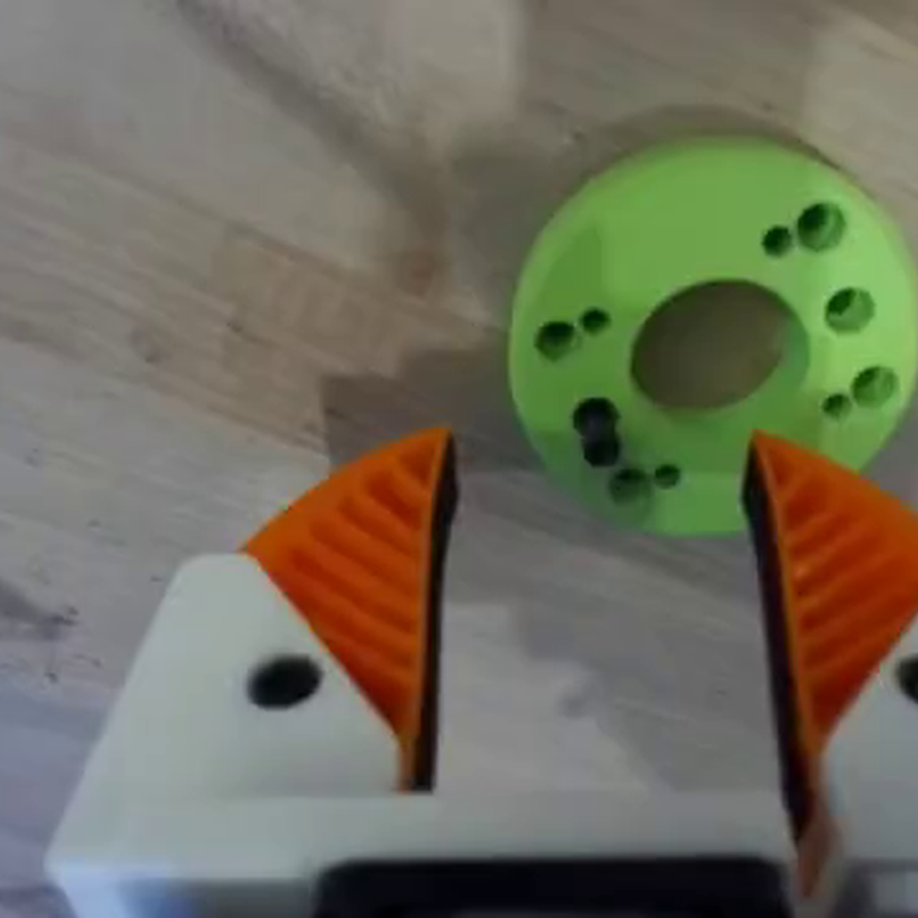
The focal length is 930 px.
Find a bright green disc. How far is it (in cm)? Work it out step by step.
Pixel: (707, 212)
Opposite edges: (526, 426), (899, 232)
Size in pixels = sqrt((899 - 526)^2 + (426 - 232)^2) = 420 px
Physical size: about 8.8 cm
Distance from the camera = focal length * physical size / size in pixels = 930 * 8.8 / 420 = 19.5 cm
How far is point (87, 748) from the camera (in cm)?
26.4
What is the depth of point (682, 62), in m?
0.192
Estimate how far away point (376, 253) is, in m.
0.205
